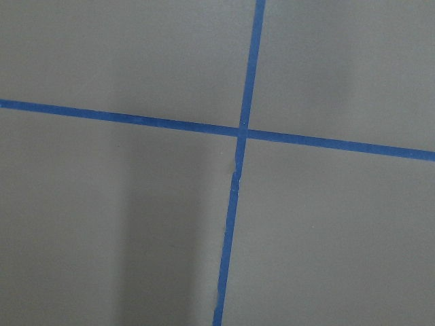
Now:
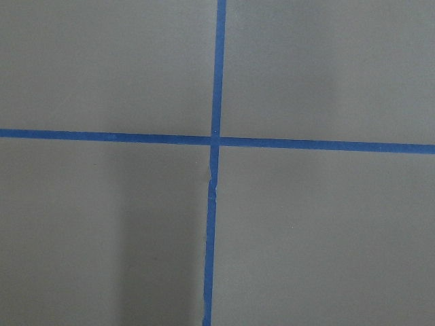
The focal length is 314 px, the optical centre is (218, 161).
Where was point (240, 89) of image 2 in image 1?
[273, 82]
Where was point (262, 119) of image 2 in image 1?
[293, 114]
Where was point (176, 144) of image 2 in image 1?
[202, 132]
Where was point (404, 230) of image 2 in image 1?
[427, 240]
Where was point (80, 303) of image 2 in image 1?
[94, 282]
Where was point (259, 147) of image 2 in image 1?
[288, 142]
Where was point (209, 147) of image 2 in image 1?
[235, 138]
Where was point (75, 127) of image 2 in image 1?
[102, 107]
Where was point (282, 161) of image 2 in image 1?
[309, 159]
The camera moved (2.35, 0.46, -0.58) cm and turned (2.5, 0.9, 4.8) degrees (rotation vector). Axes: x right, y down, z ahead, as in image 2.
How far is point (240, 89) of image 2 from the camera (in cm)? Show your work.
Match in image 1: (273, 82)
Lens distortion: small
Corrected for the turn = (273, 82) rotated by (-2.5, -0.9, -4.8) degrees = (261, 93)
Parallax in x = 261 - 240 = 21 px
Pixels from centre = 261 - 218 = 43 px
Depth = (focal length * move right - pixels from centre * move ahead) / parallax = (314 * 2.35 - 43 * (-0.58)) / 21 = (737.9 - (-24.94)) / 21 = 762.84 / 21 = 36.3 cm
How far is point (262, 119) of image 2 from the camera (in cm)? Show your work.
Match in image 1: (293, 114)
Lens distortion: small
Corrected for the turn = (293, 114) rotated by (-2.5, -0.9, -4.8) degrees = (284, 122)
Parallax in x = 284 - 262 = 22 px
Pixels from centre = 284 - 218 = 66 px
Depth = (focal length * move right - pixels from centre * move ahead) / parallax = (314 * 2.35 - 66 * (-0.58)) / 22 = (737.9 - (-38.28)) / 22 = 776.18 / 22 = 35.3 cm
